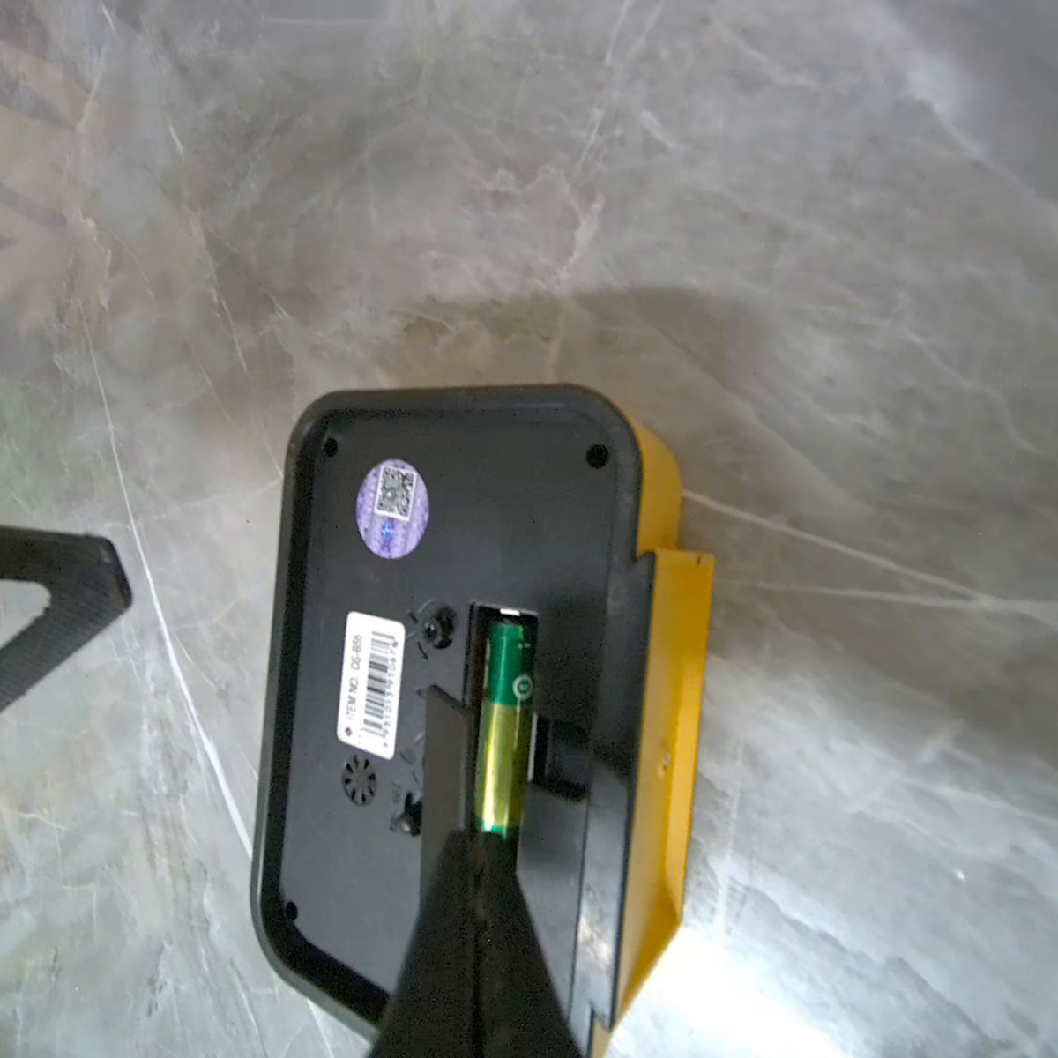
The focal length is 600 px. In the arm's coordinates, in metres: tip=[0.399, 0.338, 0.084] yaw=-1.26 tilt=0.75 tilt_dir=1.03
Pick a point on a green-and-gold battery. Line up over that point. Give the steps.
Green-and-gold battery: pixel (501, 723)
Where the gripper would land: (552, 801)
Offset right in the picture ≈ -0.012 m
Offset up in the picture ≈ 0.013 m
Picture right, in the arm's axes = (cos(yaw), sin(yaw)) = (cos(-1.26), sin(-1.26)) = (0.306, -0.952)
Picture up, in the arm's axes = (-sin(yaw), cos(yaw)) = (0.952, 0.306)
Move = offset right * picture right + offset up * picture up = -0.012 * (0.306, -0.952) + 0.013 * (0.952, 0.306) = (0.009, 0.015) m
Target = tip + move = (0.399, 0.338) + (0.009, 0.015) = (0.408, 0.353) m
Length of the move = sqrt(0.009^2 + 0.015^2) = 0.017 m
Lined up to begin with (within 0.02 m)? 0.017 < 0.02, so yes
